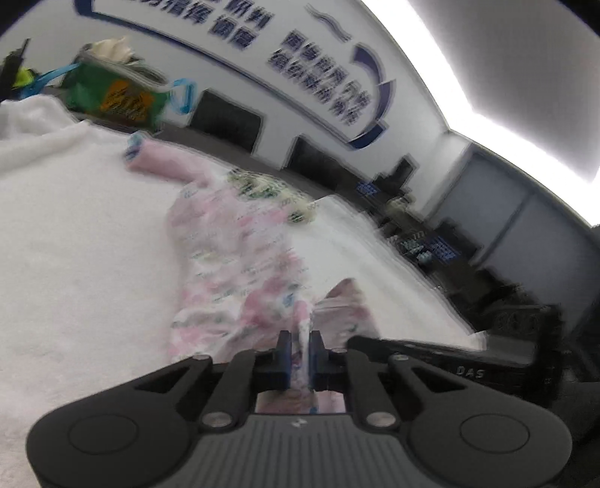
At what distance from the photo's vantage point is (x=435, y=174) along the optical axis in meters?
3.985

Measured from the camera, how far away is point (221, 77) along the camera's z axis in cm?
202.8

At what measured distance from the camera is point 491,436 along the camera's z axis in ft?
0.150

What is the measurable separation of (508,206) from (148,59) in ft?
15.961

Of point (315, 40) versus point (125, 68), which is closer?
point (125, 68)

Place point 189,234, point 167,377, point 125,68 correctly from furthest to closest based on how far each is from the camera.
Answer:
1. point 125,68
2. point 189,234
3. point 167,377

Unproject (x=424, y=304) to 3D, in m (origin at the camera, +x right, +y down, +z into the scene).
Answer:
(0.328, 0.085, 0.681)

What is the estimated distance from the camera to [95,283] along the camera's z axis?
6.85 inches

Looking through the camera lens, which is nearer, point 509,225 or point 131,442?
point 131,442

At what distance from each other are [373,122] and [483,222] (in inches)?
88.27

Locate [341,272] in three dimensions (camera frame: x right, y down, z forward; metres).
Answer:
(0.075, 0.001, 0.507)

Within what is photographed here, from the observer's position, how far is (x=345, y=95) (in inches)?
107.39

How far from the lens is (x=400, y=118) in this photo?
10.736 ft

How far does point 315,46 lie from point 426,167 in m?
2.792

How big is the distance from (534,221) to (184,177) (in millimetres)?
4577

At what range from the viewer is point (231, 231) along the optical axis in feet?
0.942

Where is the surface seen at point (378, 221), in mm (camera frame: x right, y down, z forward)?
(306, -197, 1045)

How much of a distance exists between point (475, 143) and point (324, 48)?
2.885 m

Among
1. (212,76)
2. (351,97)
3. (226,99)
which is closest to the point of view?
(226,99)

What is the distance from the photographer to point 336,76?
2.503 m

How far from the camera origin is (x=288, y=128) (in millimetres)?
2740

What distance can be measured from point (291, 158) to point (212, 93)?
687mm

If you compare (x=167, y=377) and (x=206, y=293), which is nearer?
(x=167, y=377)
